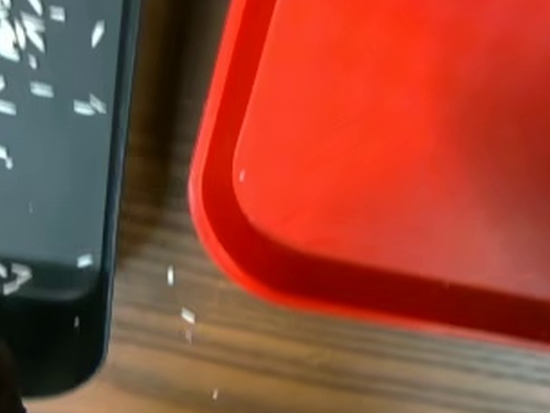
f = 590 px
Along the viewing direction, how far away is the spot at (175, 359)? (Unit: inches)
Answer: Approx. 9.6 inches.
Roughly how far is the spot at (130, 300) from the spot at (98, 8) in the actual scene? (Unit: inches)
Answer: Approx. 4.3 inches.
How much distance separates the camera from the spot at (172, 392)? (Unit: inches)
Answer: Approx. 9.9 inches.
Estimate the real-world distance between the spot at (240, 78) and the spot at (460, 269). (Unit: inches)
Answer: Approx. 4.6 inches.
The spot at (275, 217) to the spot at (172, 392), how far? (Unit: inches)
Answer: Approx. 3.7 inches.
Would you say the spot at (98, 8) is behind the spot at (460, 269), depth-wise, from the camera's view?
Answer: No.
Depth reading at the spot at (275, 217)? (Unit: inches)
Answer: Approx. 8.4 inches.
Less than 4.6 inches from the camera: is that where the spot at (130, 300) is?
Answer: No.
